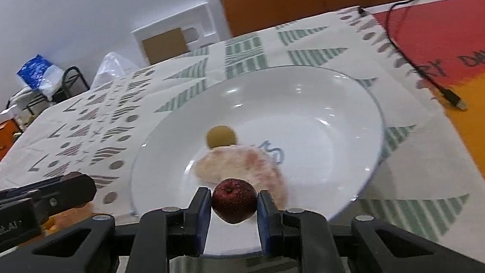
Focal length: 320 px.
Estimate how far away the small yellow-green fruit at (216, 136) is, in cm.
28.9
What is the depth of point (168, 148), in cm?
29.3
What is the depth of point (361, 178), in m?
0.18
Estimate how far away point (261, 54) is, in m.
0.43
